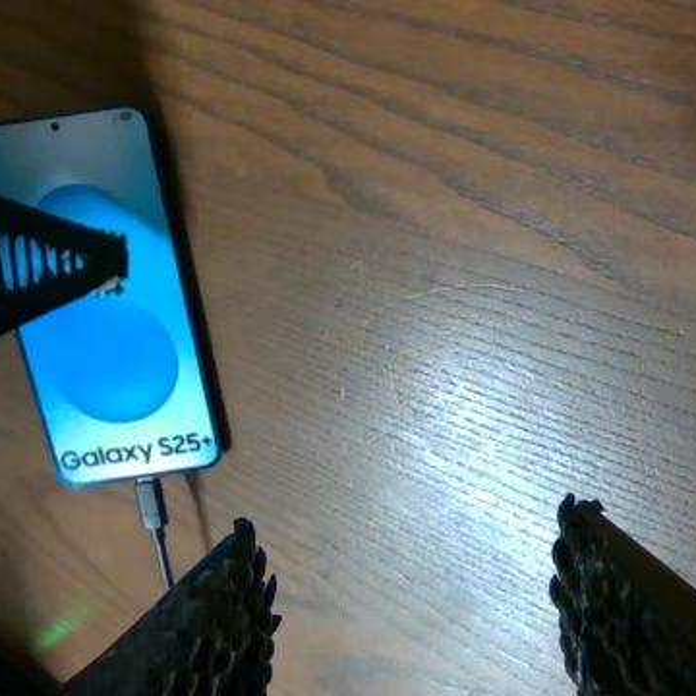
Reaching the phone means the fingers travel 13 centimeters left, 3 centimeters up and 18 centimeters forward.
